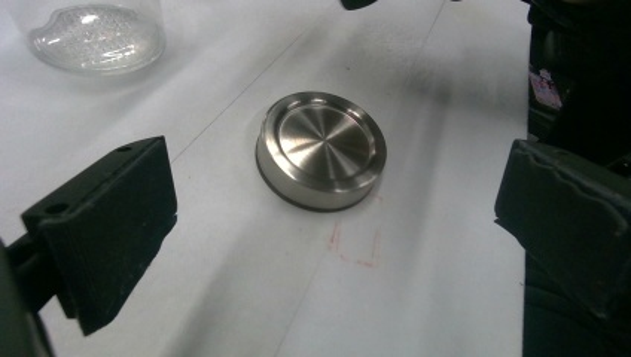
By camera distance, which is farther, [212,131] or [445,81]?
[445,81]

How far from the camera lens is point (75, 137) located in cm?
16.3

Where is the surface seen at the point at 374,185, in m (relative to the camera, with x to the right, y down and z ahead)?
(0.035, 0.004, 0.194)

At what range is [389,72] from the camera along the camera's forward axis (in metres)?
0.262

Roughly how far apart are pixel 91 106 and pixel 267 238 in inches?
4.81

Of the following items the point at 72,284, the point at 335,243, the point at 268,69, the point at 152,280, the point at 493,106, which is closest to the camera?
the point at 72,284

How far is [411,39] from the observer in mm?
301

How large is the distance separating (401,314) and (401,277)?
0.018 meters

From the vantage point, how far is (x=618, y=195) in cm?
6.0

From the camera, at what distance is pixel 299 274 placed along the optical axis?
15.2 centimetres

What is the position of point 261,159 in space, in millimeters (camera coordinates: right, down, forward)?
(-29, -10, 174)

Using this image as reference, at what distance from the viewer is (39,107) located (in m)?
0.168

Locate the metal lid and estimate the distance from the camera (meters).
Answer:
[320, 149], 0.176 meters

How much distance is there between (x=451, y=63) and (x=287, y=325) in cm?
26.7

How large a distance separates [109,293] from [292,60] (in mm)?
211

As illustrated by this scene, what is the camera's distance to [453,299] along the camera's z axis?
16.4 cm

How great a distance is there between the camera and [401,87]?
25.5 cm

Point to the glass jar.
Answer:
(95, 34)

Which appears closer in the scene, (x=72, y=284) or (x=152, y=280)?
(x=72, y=284)
